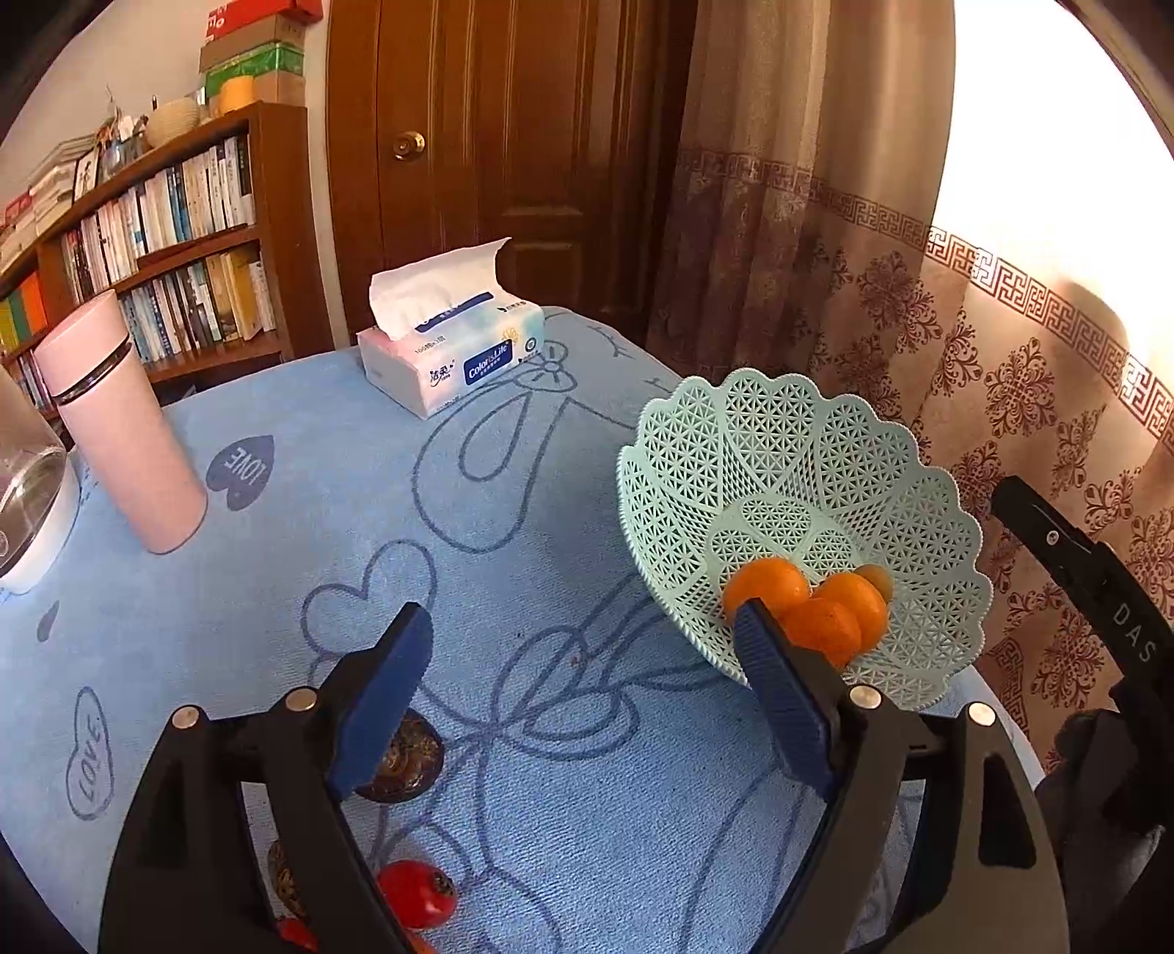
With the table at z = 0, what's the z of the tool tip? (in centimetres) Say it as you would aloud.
Seven centimetres
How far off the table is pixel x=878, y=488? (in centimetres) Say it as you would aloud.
Three centimetres
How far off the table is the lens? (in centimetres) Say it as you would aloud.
Nineteen centimetres
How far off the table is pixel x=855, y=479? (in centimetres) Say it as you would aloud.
Two centimetres
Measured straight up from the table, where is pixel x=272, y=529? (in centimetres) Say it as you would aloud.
Zero centimetres
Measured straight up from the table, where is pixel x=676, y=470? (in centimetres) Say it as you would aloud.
Two centimetres
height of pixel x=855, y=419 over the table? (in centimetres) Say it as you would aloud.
Five centimetres
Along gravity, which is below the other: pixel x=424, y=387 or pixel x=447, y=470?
Pixel x=447, y=470
